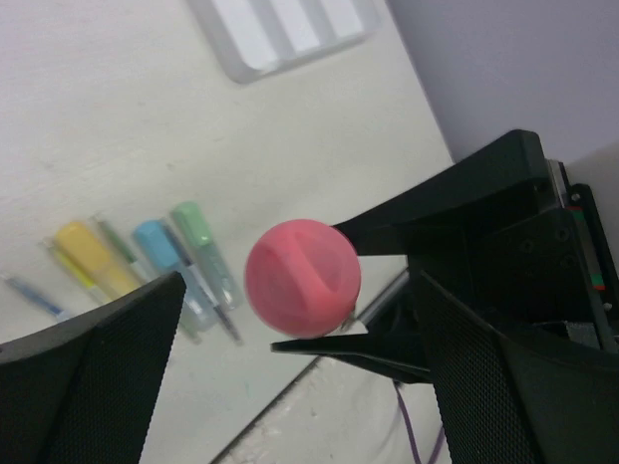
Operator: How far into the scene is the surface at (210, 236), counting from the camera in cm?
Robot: 40.1 cm
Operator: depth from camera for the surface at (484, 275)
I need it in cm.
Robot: 16.1 cm
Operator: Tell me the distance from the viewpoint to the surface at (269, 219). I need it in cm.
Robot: 44.7 cm
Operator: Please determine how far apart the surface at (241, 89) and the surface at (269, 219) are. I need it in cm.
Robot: 15.2 cm
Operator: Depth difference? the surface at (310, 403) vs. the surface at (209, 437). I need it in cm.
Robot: 6.7 cm
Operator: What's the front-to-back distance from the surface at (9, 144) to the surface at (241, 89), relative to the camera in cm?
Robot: 13.2 cm
